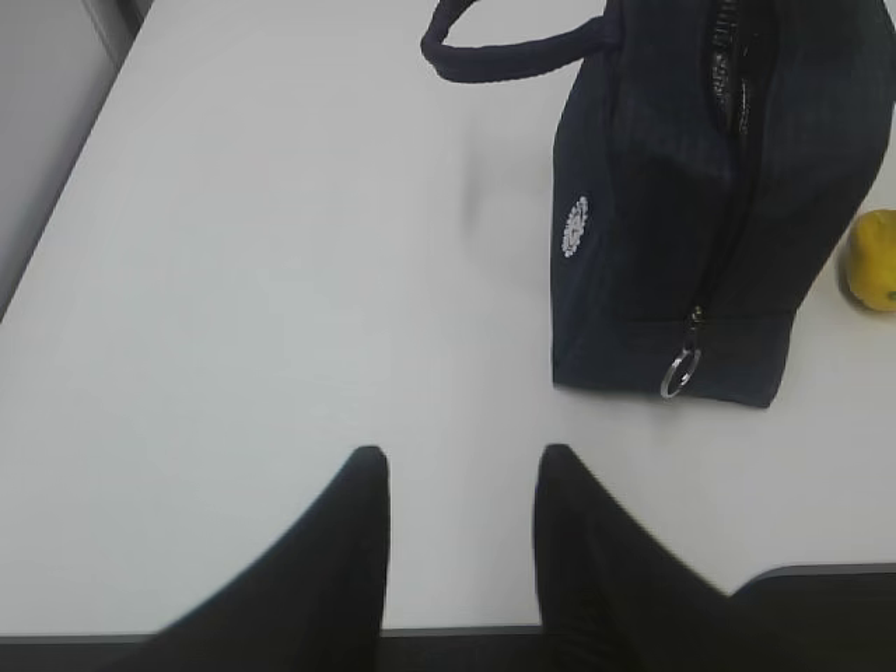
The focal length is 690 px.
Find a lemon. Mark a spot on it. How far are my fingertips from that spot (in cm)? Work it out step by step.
Where the fingertips would meet: pixel (463, 516), depth ≈ 12.0 cm
Lemon: pixel (872, 241), depth ≈ 42.6 cm
Forward = object depth - fingertip depth = 42.6 - 12.0 = 30.6 cm
Right of the fingertips ≈ 25.8 cm
Down from the fingertips ≈ -7.9 cm
Total distance = sqrt(forward^2 + right^2 + down^2) = sqrt(30.6^2 + 25.8^2 + (-7.9)^2) = 40.8 cm
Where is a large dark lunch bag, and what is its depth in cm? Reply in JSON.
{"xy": [723, 133], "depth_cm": 28.7}
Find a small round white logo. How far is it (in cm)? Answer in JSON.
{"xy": [577, 220], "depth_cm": 39.8}
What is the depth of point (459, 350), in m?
0.43
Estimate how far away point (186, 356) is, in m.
0.45
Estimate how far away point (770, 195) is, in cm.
29.1
